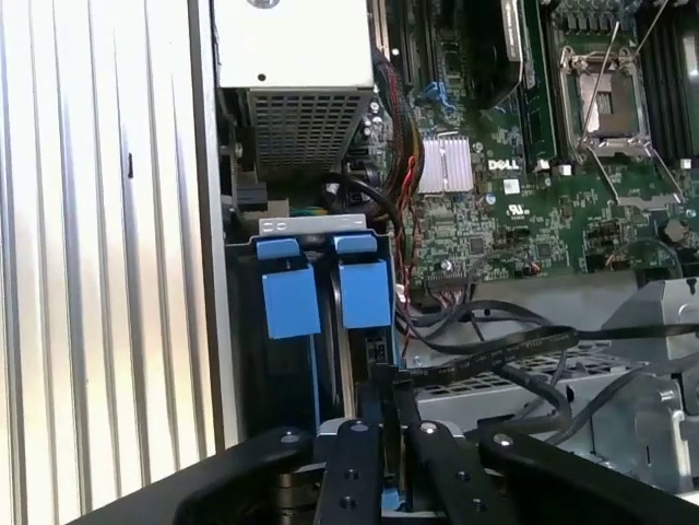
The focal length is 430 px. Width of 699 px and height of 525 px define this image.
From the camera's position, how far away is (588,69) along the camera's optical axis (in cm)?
36.2

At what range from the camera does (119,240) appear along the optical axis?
1.012ft

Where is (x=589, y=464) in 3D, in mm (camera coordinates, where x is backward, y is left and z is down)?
(-87, -49, 40)

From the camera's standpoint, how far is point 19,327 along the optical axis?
29.0cm

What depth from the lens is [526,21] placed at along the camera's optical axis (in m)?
0.335

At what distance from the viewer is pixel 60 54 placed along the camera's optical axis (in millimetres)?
311

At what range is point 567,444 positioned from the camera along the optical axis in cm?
24.8

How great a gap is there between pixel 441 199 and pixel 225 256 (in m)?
0.213

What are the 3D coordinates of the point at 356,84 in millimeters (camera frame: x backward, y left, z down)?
(-176, -3, -75)

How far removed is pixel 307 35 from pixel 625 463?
0.861 feet

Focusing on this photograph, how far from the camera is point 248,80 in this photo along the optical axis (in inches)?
6.61

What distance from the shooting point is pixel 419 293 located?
1.068ft

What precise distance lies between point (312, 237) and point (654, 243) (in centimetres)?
33.1

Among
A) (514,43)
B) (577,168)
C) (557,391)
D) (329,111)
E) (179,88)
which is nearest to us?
(329,111)

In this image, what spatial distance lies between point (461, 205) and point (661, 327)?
0.154m

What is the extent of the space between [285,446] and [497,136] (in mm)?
316

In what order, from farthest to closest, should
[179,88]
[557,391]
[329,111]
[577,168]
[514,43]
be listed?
1. [577,168]
2. [179,88]
3. [514,43]
4. [557,391]
5. [329,111]

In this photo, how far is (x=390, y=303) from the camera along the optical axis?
0.600 ft

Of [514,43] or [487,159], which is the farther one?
[487,159]

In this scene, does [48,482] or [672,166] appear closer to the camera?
[48,482]

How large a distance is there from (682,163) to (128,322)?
0.456 meters

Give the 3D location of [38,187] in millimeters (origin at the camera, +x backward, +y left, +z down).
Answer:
(-300, 217, -57)
